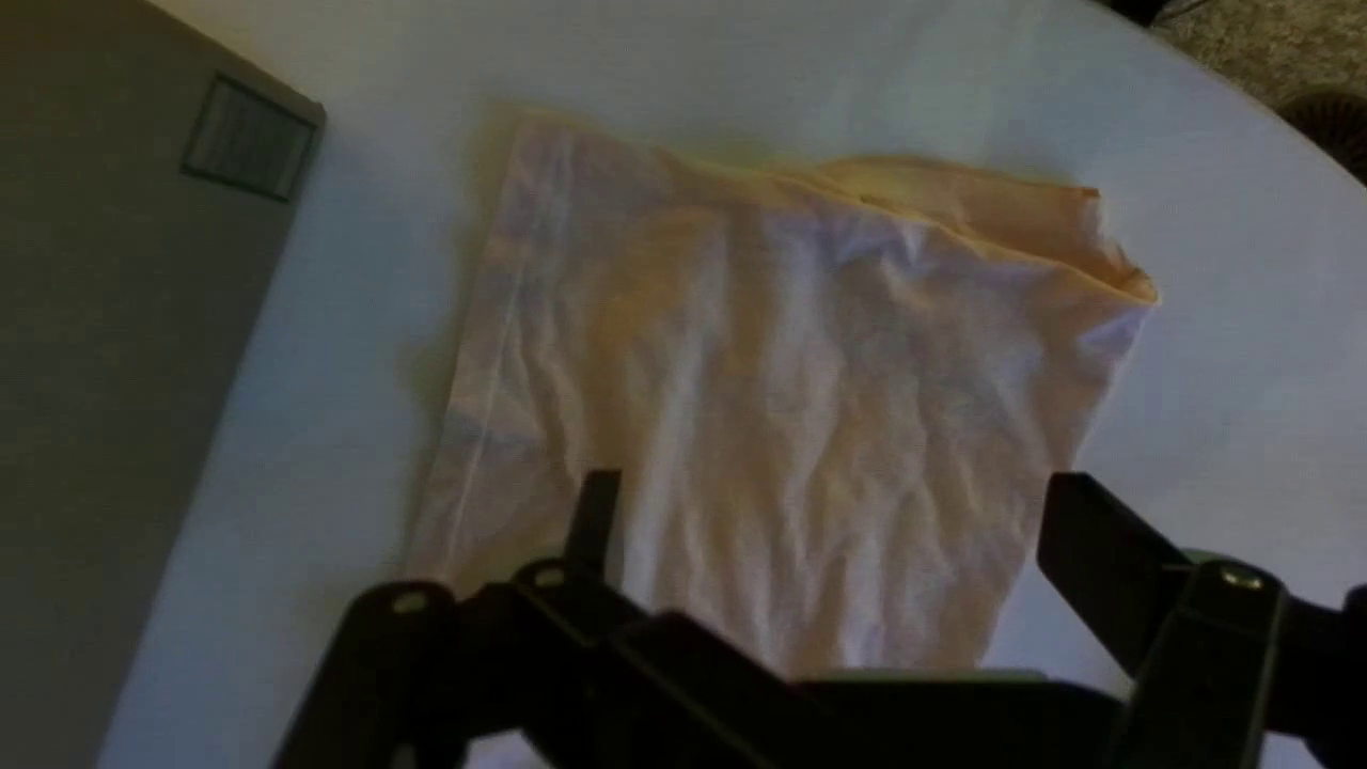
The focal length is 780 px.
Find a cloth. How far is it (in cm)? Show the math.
Position in the image: (818, 340)
Edge pixels: (469, 317), (1071, 464)
Size in the image = sqrt((1071 - 469)^2 + (464 - 317)^2) = 620 px
Physical size ≈ 28.9 cm
Depth = focal length * physical size / size in the image = 780 * 28.9 / 620 = 36.4 cm
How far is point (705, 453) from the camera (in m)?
0.37
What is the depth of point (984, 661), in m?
0.38
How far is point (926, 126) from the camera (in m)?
0.36
